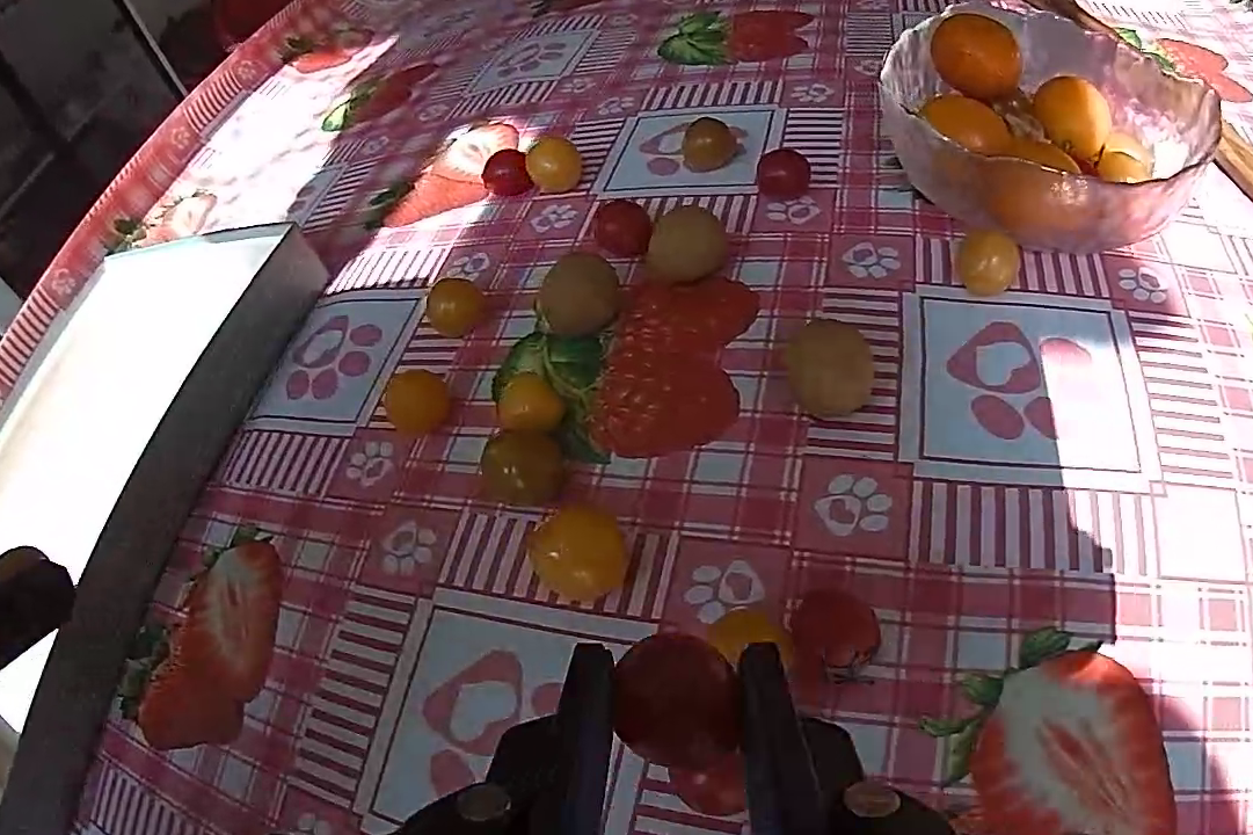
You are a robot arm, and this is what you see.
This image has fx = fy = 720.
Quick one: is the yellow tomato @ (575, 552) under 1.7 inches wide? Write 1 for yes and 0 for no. 1
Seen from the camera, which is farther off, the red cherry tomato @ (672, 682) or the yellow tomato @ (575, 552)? The yellow tomato.
